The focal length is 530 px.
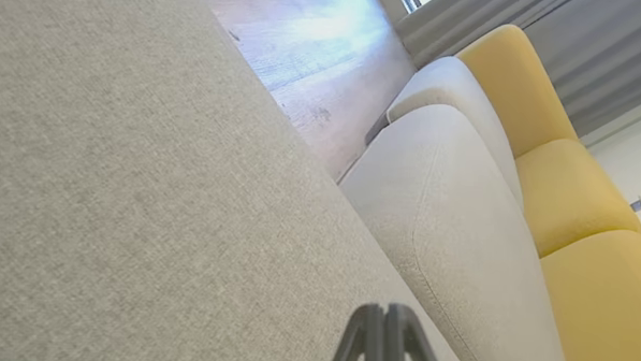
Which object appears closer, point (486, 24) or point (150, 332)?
point (150, 332)

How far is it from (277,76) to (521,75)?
164.3cm

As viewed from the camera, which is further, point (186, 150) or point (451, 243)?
point (451, 243)

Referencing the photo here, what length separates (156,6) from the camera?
0.325 metres

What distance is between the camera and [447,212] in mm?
775

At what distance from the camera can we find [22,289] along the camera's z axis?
15.5 centimetres

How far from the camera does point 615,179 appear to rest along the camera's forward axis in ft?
8.397

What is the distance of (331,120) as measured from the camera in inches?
65.28

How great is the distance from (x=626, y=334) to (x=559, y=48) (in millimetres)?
2713

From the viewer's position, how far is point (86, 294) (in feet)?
0.560

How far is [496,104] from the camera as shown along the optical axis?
2.713 m

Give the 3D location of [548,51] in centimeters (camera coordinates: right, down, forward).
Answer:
(145.0, -82.5, 339.1)

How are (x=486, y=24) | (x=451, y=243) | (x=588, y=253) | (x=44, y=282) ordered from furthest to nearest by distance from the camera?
(x=486, y=24), (x=588, y=253), (x=451, y=243), (x=44, y=282)

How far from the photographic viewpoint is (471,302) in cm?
64.3

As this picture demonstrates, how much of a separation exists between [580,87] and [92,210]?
3.709 metres

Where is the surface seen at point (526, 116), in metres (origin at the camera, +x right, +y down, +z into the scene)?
(1.048, -0.328, 2.672)

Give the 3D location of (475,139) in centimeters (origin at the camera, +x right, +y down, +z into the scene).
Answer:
(41.1, -11.0, 140.4)

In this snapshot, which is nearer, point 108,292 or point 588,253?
point 108,292

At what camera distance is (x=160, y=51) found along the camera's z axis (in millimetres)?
297

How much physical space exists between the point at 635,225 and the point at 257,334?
1739mm

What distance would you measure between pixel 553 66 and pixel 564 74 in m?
0.089

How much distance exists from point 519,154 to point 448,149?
180.2 cm

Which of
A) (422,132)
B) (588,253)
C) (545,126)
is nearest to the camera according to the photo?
(422,132)
